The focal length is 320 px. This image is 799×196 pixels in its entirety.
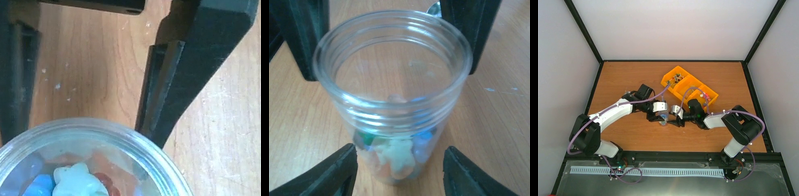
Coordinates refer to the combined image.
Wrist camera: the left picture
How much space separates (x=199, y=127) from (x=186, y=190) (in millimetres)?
131

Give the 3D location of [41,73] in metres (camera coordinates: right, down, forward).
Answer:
(-0.064, -0.017, 0.220)

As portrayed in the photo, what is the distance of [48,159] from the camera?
0.11 meters

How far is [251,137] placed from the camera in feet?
0.74

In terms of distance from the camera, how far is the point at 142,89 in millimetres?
156

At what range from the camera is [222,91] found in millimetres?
234

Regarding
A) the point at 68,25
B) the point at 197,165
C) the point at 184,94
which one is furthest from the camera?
the point at 68,25

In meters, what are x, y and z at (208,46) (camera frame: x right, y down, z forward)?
(0.026, -0.018, 0.114)

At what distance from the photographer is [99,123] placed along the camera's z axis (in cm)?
10.3

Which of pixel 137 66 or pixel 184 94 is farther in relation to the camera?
pixel 137 66

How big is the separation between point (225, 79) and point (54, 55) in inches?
4.86

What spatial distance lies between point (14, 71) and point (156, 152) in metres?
0.06

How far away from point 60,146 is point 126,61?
0.448 feet

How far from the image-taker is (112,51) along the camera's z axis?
0.23 meters

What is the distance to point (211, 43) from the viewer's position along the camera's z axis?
0.11 meters

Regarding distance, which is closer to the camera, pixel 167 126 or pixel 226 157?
pixel 167 126

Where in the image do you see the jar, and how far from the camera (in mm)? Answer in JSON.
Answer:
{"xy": [76, 128], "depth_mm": 101}

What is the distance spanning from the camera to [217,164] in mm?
217
